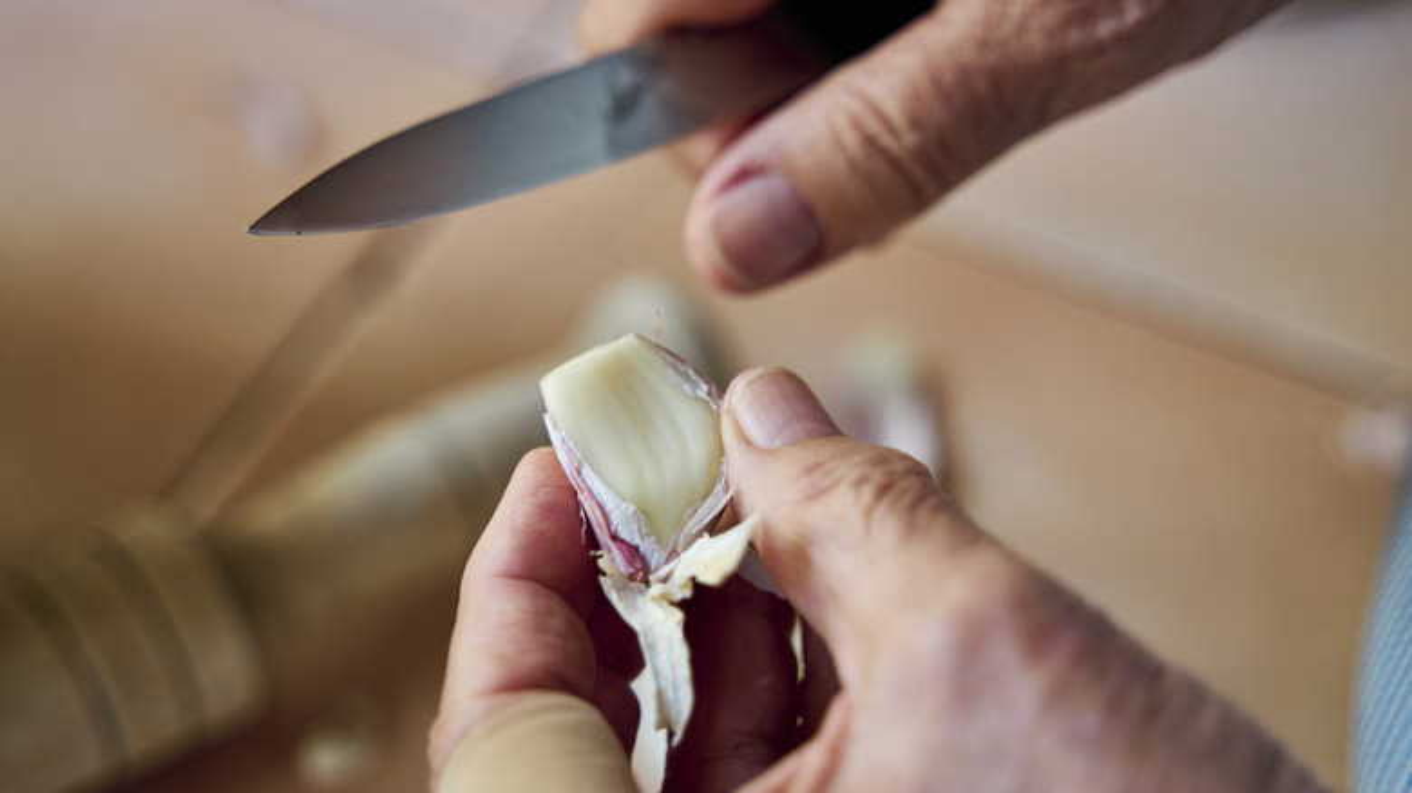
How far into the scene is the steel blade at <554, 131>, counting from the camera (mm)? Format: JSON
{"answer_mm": 205}
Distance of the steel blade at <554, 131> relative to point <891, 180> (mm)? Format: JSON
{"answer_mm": 70}
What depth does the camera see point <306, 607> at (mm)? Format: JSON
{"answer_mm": 290}
